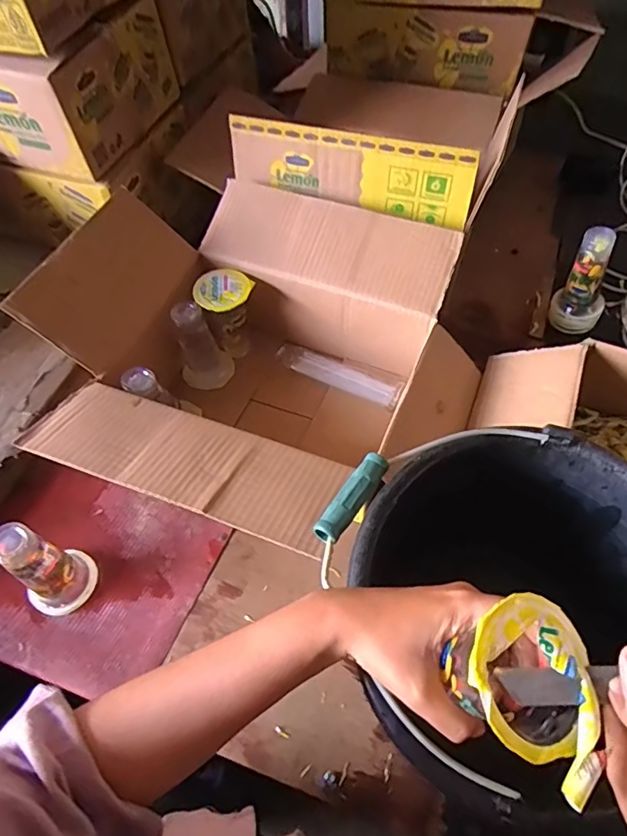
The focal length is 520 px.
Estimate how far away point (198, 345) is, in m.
0.676
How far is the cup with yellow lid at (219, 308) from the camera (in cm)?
72.0
